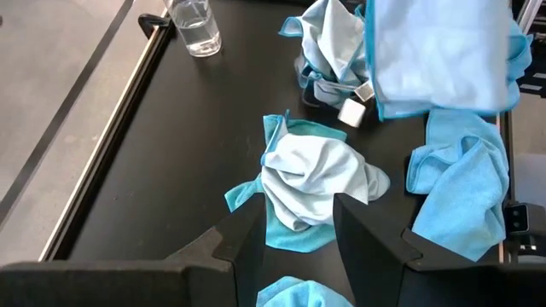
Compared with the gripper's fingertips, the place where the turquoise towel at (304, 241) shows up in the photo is lower.
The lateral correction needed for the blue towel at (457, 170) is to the right.
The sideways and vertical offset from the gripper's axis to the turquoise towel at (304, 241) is 4 cm right and 23 cm down.
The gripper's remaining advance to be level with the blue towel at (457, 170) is 31 cm.
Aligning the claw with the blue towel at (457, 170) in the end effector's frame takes 28 cm right and 11 cm down.
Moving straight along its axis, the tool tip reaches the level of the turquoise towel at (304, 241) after 28 cm.
